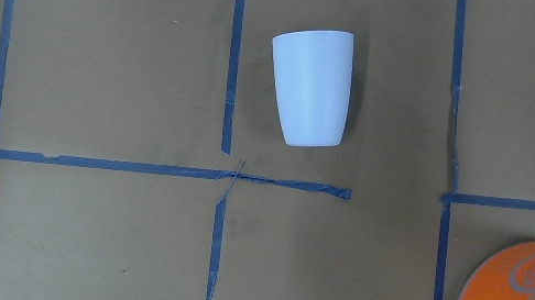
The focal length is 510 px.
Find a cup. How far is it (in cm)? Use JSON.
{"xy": [310, 59], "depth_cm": 47.2}
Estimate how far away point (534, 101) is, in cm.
54.2
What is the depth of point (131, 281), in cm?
53.3
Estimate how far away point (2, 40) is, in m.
0.538
